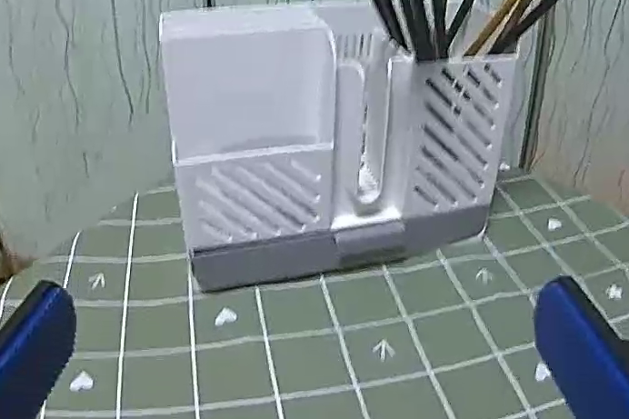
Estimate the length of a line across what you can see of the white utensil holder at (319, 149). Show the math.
Physical size ≈ 23.7 cm
Edge pixels: (173, 153), (508, 117)
Size in pixels = √((508 − 173)² + (153 − 117)²) = 337 px
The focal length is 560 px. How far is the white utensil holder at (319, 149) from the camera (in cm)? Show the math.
Depth = focal length × physical size ÷ size in pixels = 560 × 23.7 ÷ 337 = 39.4 cm
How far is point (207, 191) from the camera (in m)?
0.355
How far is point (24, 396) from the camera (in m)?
0.083
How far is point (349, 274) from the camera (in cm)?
40.7
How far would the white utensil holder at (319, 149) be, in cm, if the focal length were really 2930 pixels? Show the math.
Depth = focal length × physical size ÷ size in pixels = 2930 × 23.7 ÷ 337 = 206.1 cm
